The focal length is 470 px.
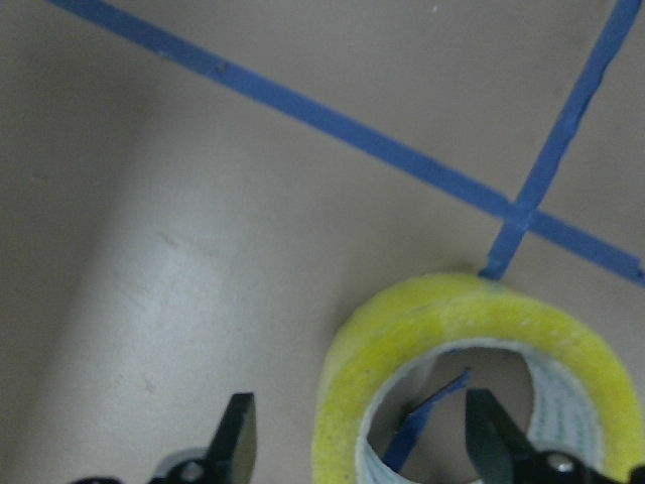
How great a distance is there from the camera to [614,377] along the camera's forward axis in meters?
0.148

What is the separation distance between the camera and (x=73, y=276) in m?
0.199

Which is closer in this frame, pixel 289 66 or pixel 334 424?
pixel 334 424

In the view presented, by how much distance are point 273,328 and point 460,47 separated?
0.139 m

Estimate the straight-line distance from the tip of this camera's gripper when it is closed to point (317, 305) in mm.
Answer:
51

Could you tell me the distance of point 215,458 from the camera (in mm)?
113

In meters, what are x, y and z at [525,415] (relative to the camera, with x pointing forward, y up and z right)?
(0.200, -0.074, 0.086)

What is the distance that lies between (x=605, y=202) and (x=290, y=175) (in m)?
0.130

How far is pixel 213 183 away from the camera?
195mm

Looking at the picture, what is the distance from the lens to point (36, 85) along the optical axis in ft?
0.637

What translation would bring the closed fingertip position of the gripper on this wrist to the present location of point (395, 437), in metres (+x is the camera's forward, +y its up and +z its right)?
(0.040, -0.025, 0.018)

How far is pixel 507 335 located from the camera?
0.148 metres

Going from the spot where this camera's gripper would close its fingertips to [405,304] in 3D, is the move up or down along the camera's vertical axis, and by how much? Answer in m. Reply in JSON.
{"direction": "up", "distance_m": 0.037}

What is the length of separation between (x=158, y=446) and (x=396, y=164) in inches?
6.23

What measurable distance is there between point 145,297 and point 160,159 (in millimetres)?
59

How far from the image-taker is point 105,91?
194 mm

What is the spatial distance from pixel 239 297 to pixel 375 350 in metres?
0.073

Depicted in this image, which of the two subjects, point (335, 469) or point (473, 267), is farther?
point (473, 267)

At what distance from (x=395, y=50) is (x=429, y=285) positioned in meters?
0.096

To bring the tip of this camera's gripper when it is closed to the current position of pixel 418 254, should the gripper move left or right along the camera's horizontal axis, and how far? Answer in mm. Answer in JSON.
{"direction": "right", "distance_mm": 27}

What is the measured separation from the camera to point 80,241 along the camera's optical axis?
198 mm

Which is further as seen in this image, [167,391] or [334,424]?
[167,391]

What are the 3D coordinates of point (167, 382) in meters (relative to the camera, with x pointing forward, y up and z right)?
(0.201, -0.060, -0.067)

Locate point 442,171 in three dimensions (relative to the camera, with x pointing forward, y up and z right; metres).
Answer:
(0.193, 0.030, 0.049)

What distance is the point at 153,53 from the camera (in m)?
0.192
